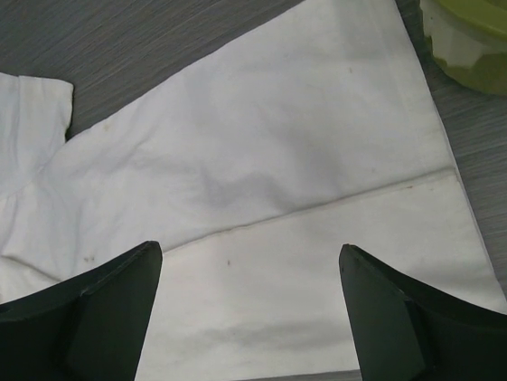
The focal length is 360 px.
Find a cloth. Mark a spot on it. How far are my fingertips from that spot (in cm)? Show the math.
Where the fingertips would meet: pixel (247, 252), depth ≈ 14.9 cm
Cloth: pixel (300, 137), depth ≈ 32.8 cm
Ahead = object depth - fingertip depth = 32.8 - 14.9 = 17.9 cm
Right of the fingertips ≈ 4.5 cm
Down from the fingertips ≈ -8.5 cm
Straight-line distance = √(ahead² + right² + down²) = √(17.9² + 4.5² + (-8.5)²) = 20.3 cm
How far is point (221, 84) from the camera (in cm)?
35.6
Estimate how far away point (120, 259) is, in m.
0.121
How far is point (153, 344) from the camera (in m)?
0.413
